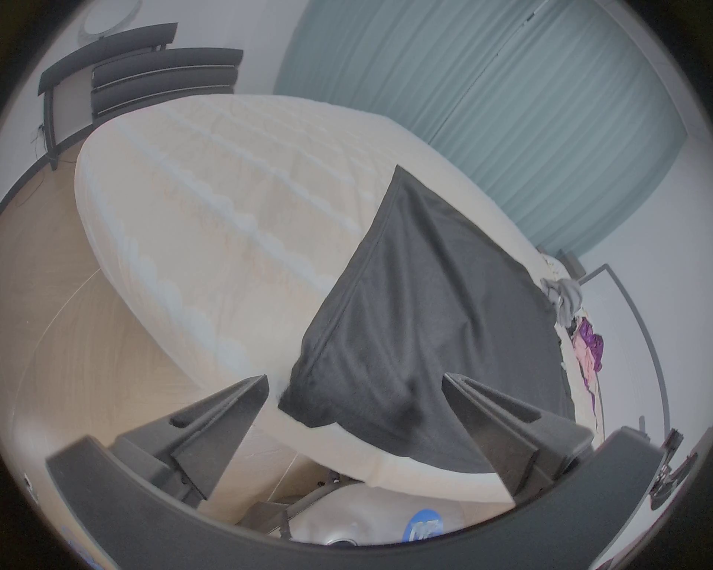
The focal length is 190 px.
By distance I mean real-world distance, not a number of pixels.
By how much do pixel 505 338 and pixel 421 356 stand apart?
16.7 centimetres

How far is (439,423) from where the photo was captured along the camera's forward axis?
11.3 cm

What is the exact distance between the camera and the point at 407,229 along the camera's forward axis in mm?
222

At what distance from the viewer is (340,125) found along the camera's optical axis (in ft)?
1.28

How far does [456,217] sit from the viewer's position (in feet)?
1.05

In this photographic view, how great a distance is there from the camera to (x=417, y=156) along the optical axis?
55.1 cm

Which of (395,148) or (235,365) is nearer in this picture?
(235,365)

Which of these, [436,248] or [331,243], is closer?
[331,243]

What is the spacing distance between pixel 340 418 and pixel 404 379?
49 mm

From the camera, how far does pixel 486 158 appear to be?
111.4 cm

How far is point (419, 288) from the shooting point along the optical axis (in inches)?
6.72

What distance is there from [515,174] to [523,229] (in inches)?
19.07

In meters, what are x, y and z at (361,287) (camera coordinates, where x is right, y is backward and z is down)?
(0.004, -0.147, 0.002)

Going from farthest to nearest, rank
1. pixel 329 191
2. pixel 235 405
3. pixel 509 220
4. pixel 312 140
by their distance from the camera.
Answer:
pixel 509 220 → pixel 312 140 → pixel 329 191 → pixel 235 405

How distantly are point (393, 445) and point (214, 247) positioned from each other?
17.7cm

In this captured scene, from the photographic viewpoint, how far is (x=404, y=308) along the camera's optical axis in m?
0.15

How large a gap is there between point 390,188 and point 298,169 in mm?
142

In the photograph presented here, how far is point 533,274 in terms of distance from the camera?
1.763ft

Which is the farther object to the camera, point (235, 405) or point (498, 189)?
point (498, 189)

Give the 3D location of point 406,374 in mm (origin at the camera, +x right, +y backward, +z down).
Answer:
(34, -120, 60)

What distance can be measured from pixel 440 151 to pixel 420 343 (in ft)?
5.43

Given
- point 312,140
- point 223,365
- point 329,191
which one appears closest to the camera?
point 223,365

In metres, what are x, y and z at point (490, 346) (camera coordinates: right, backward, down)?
(0.148, -0.180, 0.068)
